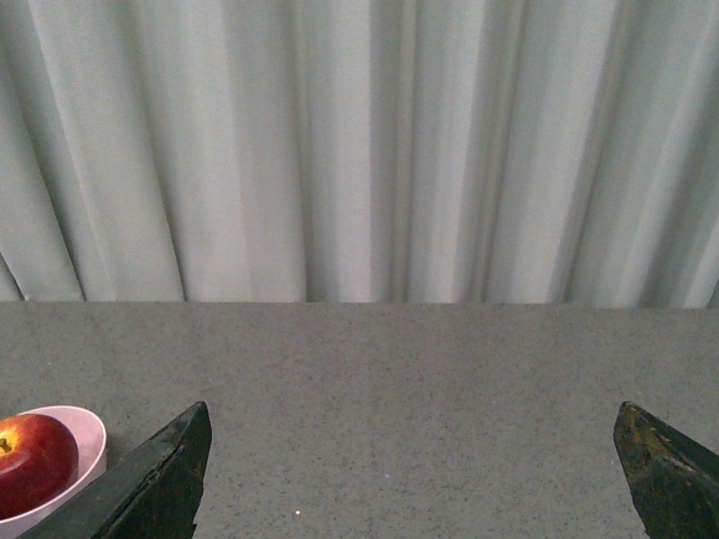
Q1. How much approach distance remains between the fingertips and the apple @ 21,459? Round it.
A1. About 18 cm, forward only.

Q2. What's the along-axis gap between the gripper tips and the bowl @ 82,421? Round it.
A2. Around 25 cm to go.

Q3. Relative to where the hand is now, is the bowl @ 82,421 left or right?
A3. Left, I think.

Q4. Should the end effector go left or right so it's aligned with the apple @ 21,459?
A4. Left!

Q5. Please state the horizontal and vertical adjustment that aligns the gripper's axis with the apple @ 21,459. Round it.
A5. Move the gripper 26 cm left and 21 cm down.

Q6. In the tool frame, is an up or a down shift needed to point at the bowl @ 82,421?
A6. In the gripper's frame, pointing straight at the bowl @ 82,421 requires the gripper to move down.

